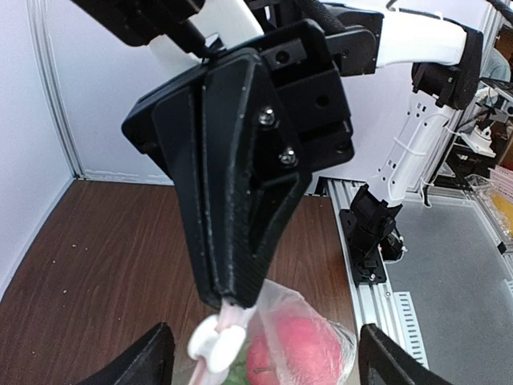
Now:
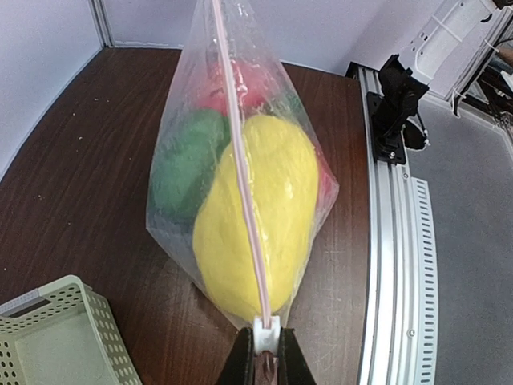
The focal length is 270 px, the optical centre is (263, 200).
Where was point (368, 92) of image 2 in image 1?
[340, 210]
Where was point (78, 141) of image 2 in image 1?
[63, 295]
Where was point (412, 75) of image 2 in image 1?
[388, 206]
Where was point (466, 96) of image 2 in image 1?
[434, 177]
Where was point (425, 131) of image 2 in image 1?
[400, 237]
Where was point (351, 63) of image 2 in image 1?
[320, 178]
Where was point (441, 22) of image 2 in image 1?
[407, 146]
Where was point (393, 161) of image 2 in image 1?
[375, 282]
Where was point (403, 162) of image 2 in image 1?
[384, 280]
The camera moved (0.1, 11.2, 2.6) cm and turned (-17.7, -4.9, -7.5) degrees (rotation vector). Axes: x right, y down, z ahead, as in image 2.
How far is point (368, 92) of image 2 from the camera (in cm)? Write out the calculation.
In image 1: (340, 210)
Lens distortion: too large to triangulate
Estimated depth ≈ 55.0 cm
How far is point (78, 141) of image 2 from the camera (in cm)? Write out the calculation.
In image 1: (63, 295)
Lens distortion: too large to triangulate
Estimated depth ≈ 42.6 cm
